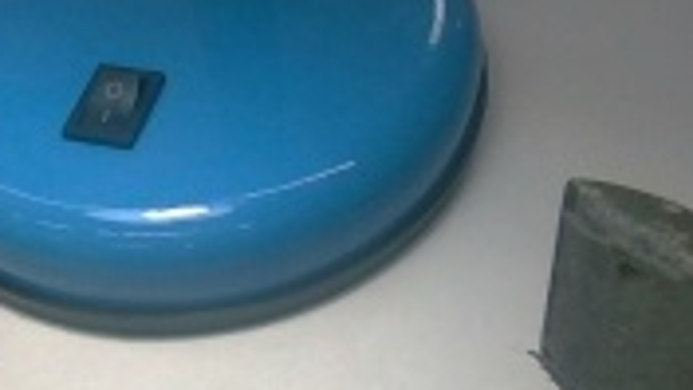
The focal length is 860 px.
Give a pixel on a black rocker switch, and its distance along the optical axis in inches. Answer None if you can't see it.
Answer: [116, 100], 6.6 inches
